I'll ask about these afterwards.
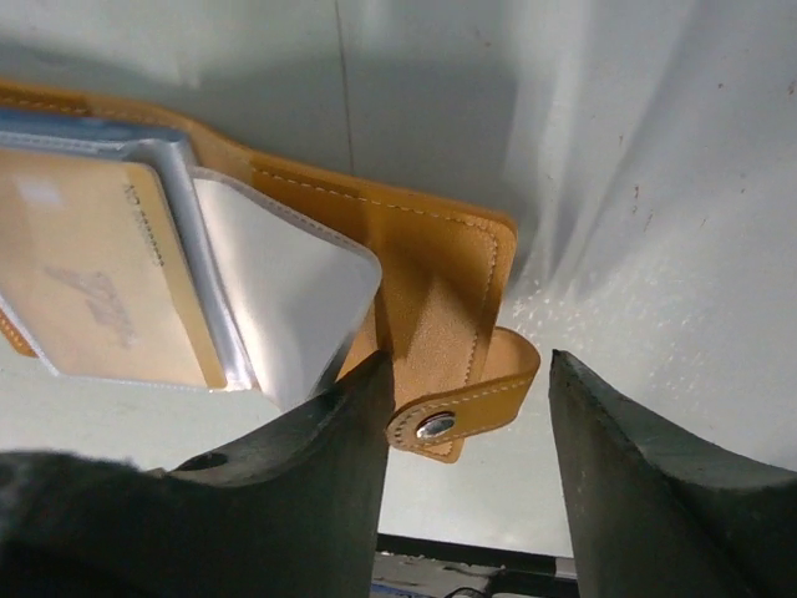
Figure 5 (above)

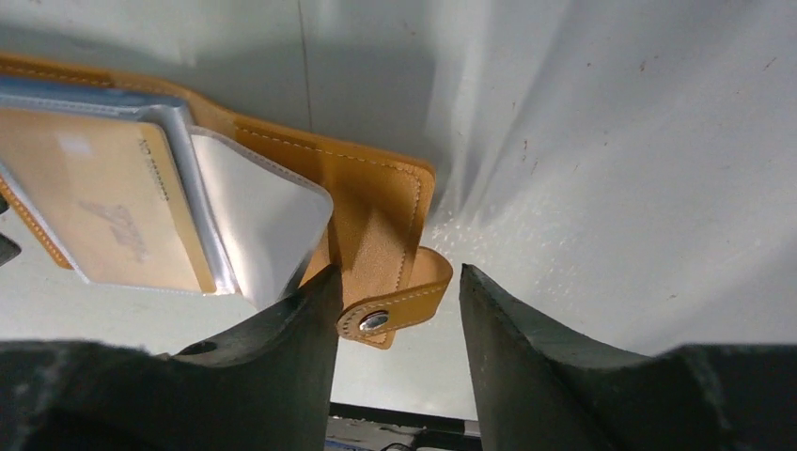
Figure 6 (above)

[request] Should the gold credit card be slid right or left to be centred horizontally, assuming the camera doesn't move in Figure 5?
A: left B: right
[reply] B: right
